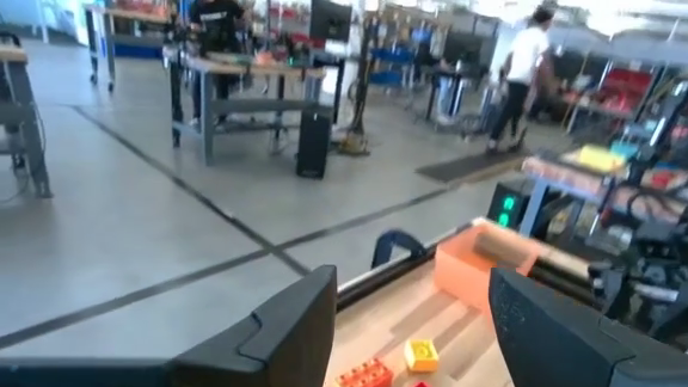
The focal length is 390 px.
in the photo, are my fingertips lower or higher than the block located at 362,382 Higher.
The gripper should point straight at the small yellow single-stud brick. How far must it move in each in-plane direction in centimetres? Right by 3.4cm, down by 26.3cm.
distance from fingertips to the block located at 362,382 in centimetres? 34.9cm.
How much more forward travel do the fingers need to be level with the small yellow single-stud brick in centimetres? 29.6cm.
